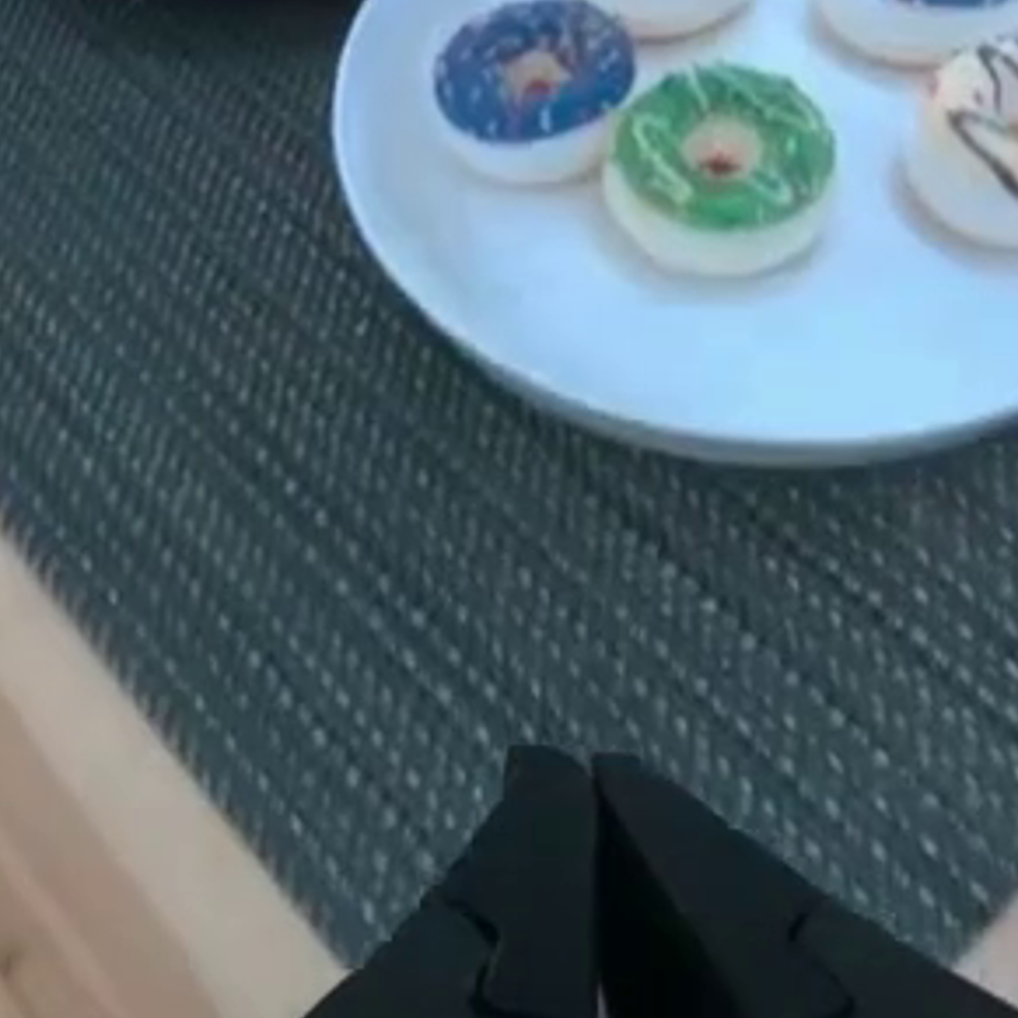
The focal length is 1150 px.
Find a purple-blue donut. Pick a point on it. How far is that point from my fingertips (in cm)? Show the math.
Where the fingertips would meet: at (590, 804), depth ~ 10.9 cm
Purple-blue donut: at (533, 64), depth ~ 25.9 cm
Forward = object depth - fingertip depth = 25.9 - 10.9 = 15.0 cm
Right of the fingertips ~ 0.2 cm
Down from the fingertips ~ -14.3 cm
Distance = sqrt(forward**2 + right**2 + down**2) = sqrt(15.0**2 + 0.2**2 + (-14.3)**2) = 20.7 cm
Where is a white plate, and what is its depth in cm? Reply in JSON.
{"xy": [876, 351], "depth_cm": 23.6}
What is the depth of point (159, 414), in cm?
25.4
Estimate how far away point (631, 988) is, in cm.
8.6
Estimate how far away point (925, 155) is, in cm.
23.9
